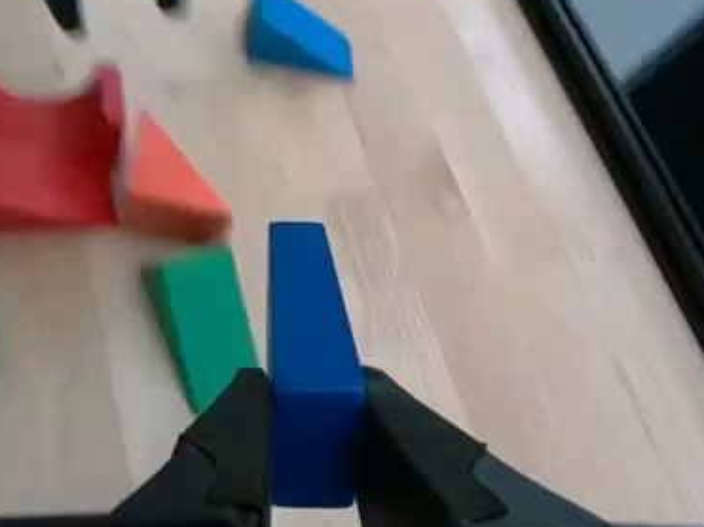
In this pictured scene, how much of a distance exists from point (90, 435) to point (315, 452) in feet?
0.457

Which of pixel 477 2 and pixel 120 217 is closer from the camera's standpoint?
pixel 120 217

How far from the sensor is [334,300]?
116 mm

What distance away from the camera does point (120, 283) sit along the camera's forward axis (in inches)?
8.95

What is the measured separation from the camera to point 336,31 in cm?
33.1

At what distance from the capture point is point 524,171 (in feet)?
1.160

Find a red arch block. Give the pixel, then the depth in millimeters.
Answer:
(31,154), 220 millimeters

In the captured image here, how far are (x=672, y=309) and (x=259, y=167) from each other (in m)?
0.234

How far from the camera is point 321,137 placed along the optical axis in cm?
30.5

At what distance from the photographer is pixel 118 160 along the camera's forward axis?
240mm

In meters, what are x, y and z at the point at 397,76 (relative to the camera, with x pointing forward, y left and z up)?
(0.348, -0.024, 0.102)

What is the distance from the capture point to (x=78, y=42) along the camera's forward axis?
270 mm

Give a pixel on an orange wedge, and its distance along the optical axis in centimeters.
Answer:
[171,186], 22.2 centimeters

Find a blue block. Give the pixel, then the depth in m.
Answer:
[310, 370], 0.094 m

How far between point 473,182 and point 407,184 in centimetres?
4.1

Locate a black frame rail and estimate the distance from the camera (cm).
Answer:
(642,171), 36.7 cm

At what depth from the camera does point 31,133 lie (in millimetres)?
226

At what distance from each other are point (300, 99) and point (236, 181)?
64 millimetres

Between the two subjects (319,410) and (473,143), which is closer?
(319,410)

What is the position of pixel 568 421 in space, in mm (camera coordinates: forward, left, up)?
(287, -95, -71)

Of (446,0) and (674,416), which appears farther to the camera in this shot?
(446,0)
